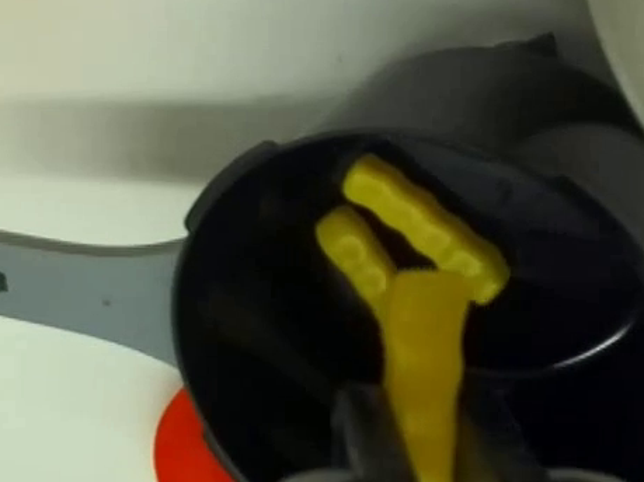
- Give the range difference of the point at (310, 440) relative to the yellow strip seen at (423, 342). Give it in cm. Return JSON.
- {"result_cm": 9.4}
